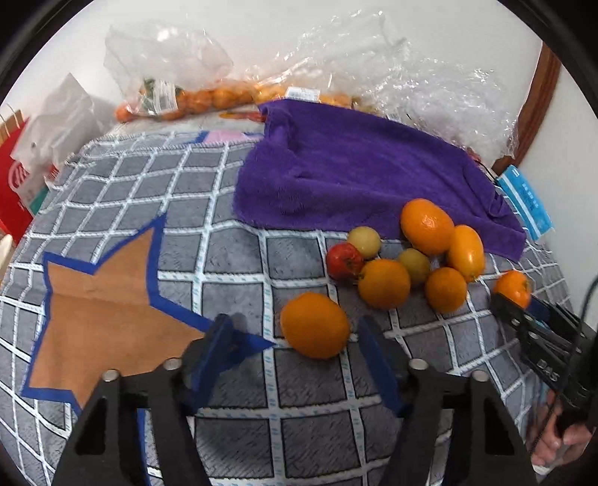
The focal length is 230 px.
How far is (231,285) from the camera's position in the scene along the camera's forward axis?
0.13 meters

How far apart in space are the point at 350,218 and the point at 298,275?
57 mm

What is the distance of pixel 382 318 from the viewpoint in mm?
136

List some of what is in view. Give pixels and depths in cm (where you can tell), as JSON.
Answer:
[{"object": "purple towel", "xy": [355, 168], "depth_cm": 22.6}, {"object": "cloth", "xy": [105, 310], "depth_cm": 10.3}, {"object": "red paper bag", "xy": [15, 180]}, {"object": "red tomato", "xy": [344, 261], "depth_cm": 13.6}, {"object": "lone orange", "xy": [315, 324], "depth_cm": 10.4}]

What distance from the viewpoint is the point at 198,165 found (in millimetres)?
195

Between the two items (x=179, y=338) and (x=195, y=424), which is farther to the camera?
(x=179, y=338)

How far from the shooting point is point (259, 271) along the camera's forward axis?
13.6cm

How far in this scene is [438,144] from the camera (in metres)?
0.29

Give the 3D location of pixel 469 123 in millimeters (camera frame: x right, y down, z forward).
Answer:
(306, -240, 260)

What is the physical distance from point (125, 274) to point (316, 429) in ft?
0.47

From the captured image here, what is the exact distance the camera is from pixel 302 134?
9.54 inches

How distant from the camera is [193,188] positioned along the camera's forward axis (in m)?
0.17

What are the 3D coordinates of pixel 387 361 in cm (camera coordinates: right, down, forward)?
(3.4, 3.8, 7.5)

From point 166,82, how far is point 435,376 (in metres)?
0.38

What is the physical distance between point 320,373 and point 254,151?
0.461 feet

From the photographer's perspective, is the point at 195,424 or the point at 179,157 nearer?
the point at 195,424

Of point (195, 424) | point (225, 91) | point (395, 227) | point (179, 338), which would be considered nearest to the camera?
point (195, 424)

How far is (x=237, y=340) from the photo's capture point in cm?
11.2
